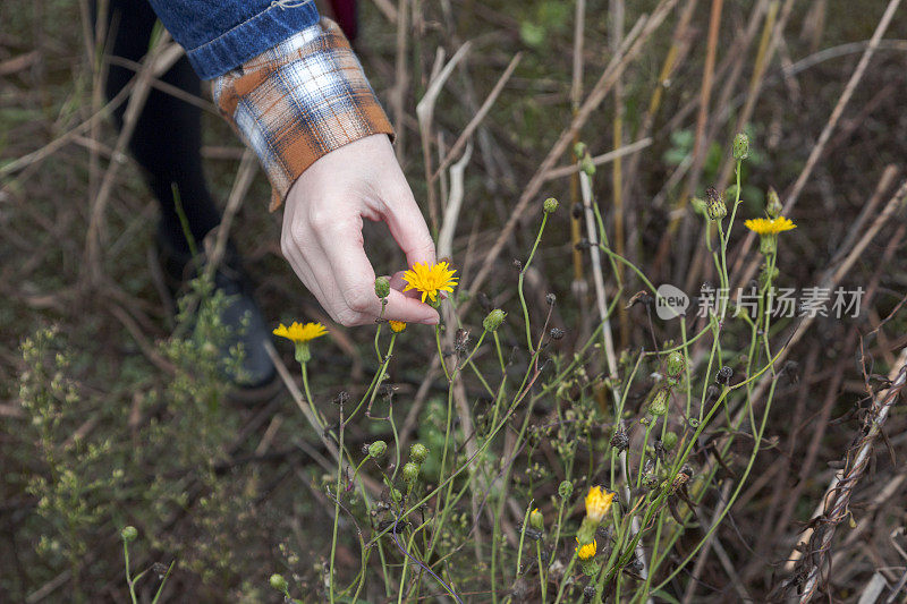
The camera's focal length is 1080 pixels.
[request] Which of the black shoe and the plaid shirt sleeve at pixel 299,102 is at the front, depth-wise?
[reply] The plaid shirt sleeve.
